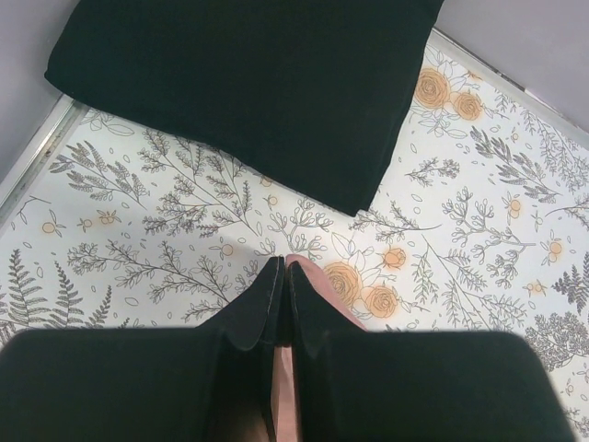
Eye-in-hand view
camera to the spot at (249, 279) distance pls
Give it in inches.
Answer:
11.5 in
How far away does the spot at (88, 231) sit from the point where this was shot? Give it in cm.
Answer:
27.4 cm
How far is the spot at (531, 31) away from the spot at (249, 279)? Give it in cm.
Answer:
33.1 cm
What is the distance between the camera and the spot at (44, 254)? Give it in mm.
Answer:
268 mm
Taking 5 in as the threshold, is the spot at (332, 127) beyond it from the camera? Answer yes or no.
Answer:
Yes
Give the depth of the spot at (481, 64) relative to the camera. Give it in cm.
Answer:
36.2 cm
